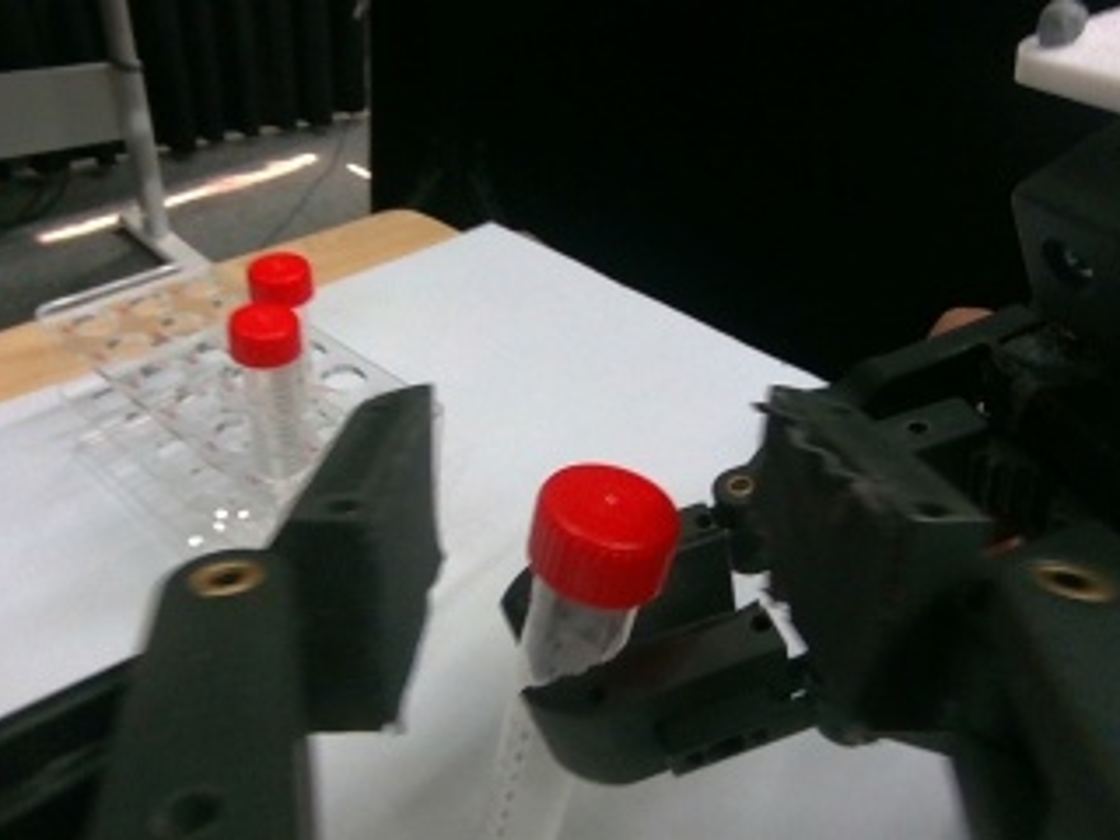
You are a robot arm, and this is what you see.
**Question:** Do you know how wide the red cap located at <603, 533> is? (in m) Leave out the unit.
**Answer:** 0.019

